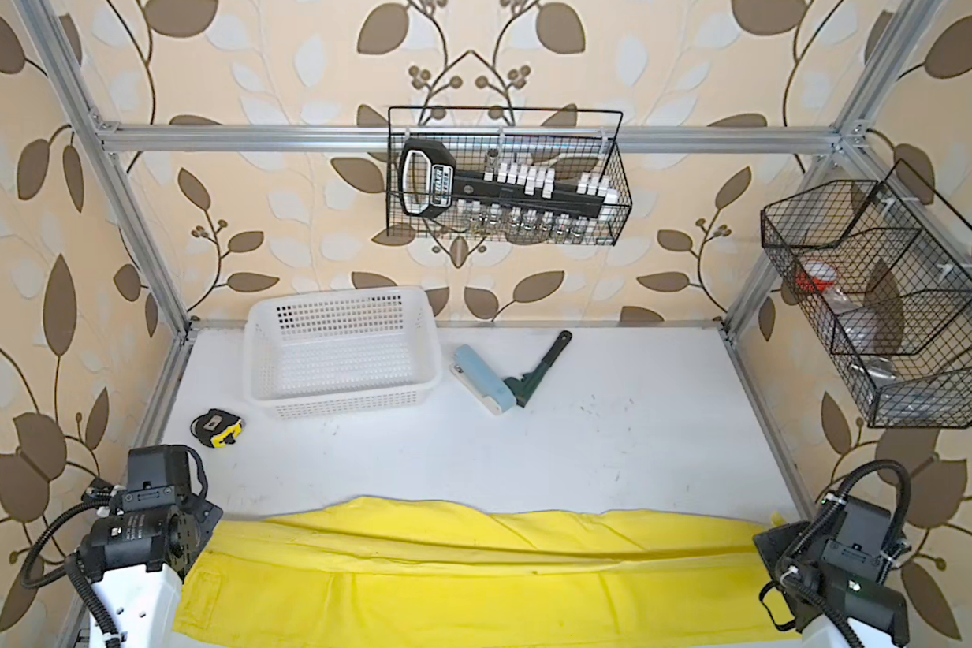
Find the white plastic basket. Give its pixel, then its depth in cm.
(363, 353), 118.5 cm
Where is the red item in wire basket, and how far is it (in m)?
(803, 281), 0.837 m
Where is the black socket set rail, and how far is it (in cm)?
(430, 177), 86.0 cm
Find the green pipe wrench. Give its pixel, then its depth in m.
(524, 385), 1.112 m
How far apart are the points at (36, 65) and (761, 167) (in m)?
1.15
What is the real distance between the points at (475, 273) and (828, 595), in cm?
80.3
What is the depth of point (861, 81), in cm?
87.3
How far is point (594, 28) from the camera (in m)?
0.82
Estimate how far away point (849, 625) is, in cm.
50.6
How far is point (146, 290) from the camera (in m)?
1.15
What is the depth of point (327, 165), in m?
0.99
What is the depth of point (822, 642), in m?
0.51
